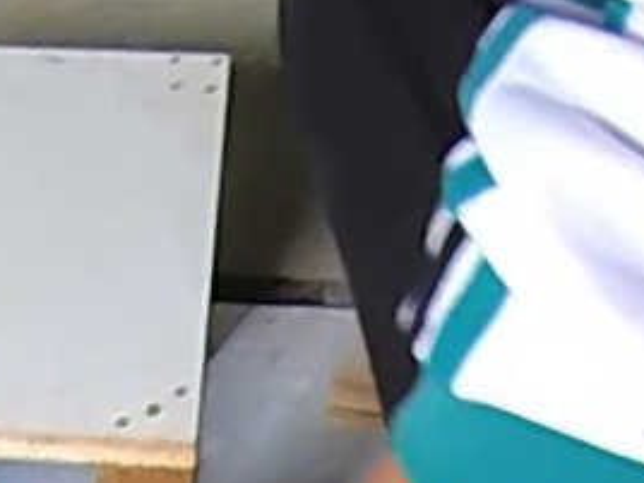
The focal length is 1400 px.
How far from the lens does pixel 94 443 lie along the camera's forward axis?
0.548 metres

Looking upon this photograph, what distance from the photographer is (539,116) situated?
0.290 m

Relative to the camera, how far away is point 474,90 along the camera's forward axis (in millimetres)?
296

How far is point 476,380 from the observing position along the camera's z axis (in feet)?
0.957

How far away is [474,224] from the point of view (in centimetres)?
29.3

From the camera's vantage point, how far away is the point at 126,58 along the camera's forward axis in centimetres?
75.6

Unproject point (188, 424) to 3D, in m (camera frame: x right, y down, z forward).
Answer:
(-0.054, 0.074, 0.560)

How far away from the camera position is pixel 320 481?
810mm

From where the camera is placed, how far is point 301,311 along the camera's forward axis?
924mm

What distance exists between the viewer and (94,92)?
74.4 cm
